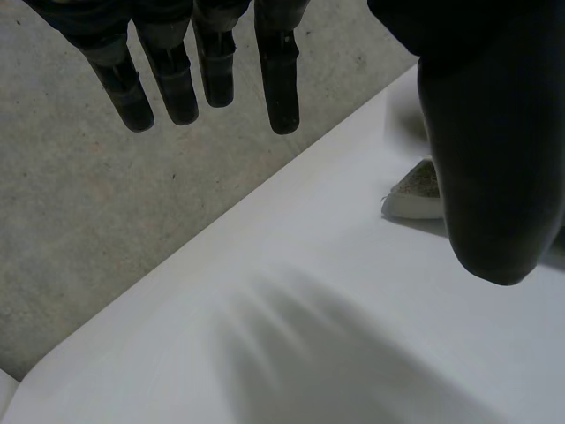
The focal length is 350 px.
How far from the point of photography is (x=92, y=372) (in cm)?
41.9

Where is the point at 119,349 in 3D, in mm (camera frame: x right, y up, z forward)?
(-204, -168, 429)

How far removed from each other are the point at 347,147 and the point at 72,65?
0.42 metres

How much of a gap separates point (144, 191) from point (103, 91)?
155 mm

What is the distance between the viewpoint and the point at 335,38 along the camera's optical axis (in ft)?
2.12

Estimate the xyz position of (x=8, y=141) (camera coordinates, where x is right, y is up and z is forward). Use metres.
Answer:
(-0.370, 0.098, 0.462)

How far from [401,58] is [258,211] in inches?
18.23

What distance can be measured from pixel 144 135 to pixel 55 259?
0.738ft

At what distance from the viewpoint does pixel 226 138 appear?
0.59 metres

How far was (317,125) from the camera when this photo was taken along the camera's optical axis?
2.153ft

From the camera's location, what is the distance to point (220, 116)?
0.58 meters

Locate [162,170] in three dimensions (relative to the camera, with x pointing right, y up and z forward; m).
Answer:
(-0.192, 0.070, 0.551)

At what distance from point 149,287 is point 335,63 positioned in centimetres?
51.6

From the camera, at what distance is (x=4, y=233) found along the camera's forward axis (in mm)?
475

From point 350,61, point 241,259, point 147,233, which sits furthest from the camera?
point 350,61

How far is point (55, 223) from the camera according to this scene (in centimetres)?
49.9

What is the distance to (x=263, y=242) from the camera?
459mm

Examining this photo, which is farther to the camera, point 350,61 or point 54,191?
point 350,61

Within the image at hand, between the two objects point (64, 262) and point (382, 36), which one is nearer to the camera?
point (64, 262)

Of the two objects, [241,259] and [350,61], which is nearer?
[241,259]

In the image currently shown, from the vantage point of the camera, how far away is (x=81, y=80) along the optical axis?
0.49 m

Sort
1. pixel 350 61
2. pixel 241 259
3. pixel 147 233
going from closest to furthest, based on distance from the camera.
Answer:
pixel 241 259 < pixel 147 233 < pixel 350 61

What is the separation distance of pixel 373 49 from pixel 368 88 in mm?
78
